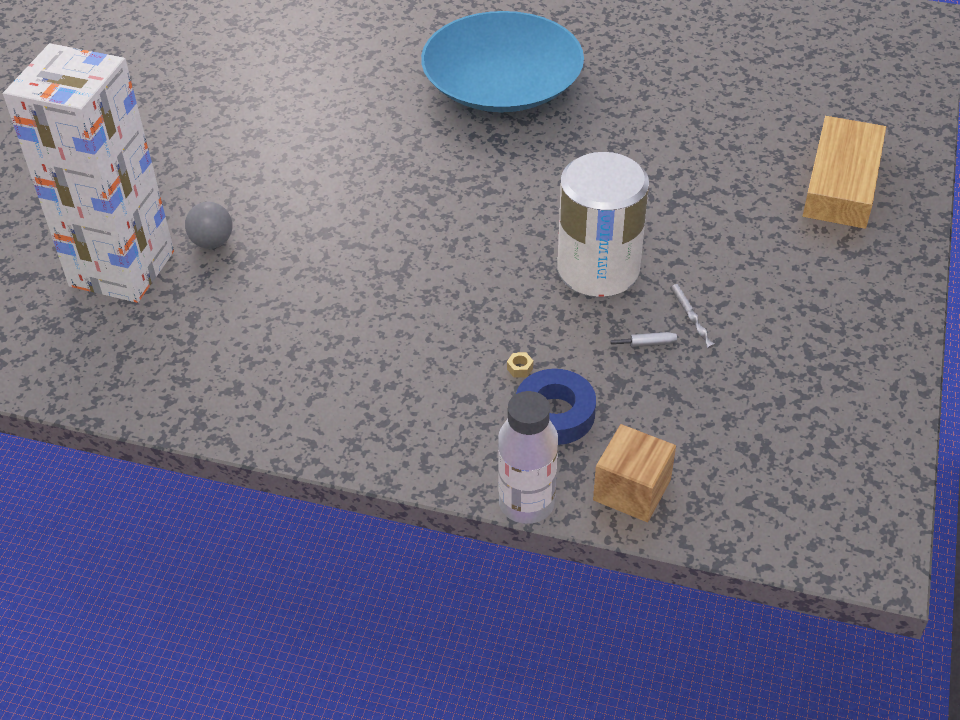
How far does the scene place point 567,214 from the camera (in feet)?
3.659

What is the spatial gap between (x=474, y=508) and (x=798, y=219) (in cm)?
44.6

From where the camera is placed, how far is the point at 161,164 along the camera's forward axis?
1301mm

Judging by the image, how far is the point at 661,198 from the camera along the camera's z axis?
1.257 metres

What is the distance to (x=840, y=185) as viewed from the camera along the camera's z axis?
1219 mm

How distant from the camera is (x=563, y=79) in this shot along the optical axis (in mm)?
1361

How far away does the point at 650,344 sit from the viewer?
1.123 metres

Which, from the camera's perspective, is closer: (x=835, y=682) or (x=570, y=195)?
(x=570, y=195)

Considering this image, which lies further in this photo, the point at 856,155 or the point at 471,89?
the point at 471,89

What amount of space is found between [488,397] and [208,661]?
88.3 centimetres

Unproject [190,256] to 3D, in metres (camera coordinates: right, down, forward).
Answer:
(-0.266, -0.095, 1.212)

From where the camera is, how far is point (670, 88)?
137.3 cm

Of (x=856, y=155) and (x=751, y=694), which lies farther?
(x=751, y=694)

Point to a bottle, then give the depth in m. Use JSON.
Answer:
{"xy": [527, 459], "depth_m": 0.948}

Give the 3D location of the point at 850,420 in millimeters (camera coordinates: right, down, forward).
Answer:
(300, 49, 1070)

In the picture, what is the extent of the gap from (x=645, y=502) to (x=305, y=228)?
1.454 ft

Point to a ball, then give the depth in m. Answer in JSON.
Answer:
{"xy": [208, 225], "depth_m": 1.187}

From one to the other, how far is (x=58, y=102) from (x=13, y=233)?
0.842ft

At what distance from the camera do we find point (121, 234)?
111.6 cm
